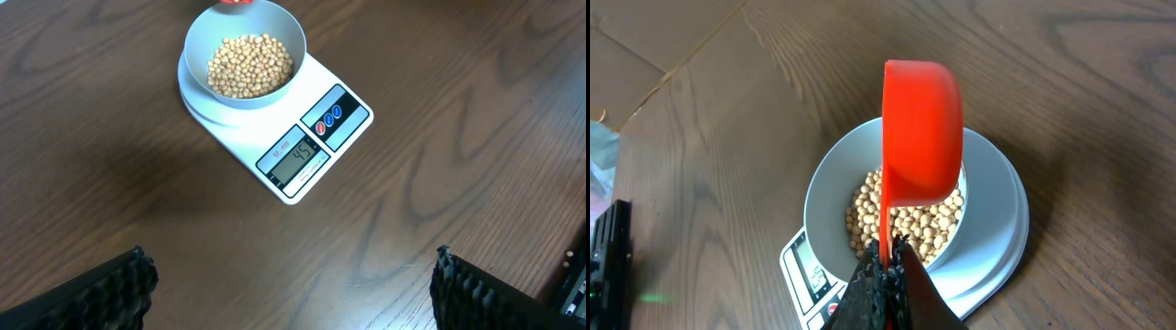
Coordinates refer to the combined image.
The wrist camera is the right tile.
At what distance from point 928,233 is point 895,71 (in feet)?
0.422

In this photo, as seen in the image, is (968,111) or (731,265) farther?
(731,265)

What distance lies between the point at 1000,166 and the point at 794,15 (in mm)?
541

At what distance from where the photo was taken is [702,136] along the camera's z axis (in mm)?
540

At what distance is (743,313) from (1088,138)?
0.364m

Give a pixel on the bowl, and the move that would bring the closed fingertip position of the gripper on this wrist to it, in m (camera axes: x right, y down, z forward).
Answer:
[826,194], offset (-0.042, -0.010, 0.138)

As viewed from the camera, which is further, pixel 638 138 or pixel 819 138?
pixel 638 138

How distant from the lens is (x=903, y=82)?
0.338ft

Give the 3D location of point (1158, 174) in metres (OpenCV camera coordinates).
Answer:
(0.187, 0.008, 0.198)

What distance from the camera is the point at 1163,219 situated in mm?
186

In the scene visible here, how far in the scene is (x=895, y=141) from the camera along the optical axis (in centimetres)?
9.7

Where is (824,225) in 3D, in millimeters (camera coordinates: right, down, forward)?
(-41, 47, 224)

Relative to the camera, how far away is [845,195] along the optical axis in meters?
0.245

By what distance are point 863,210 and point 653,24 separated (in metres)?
0.802

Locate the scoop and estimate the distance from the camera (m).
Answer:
[921,133], 0.097 m

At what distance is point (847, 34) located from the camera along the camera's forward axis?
46.0 centimetres

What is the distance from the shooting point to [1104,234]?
0.646 feet

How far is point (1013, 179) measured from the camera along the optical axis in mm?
204

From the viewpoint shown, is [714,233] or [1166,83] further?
[714,233]
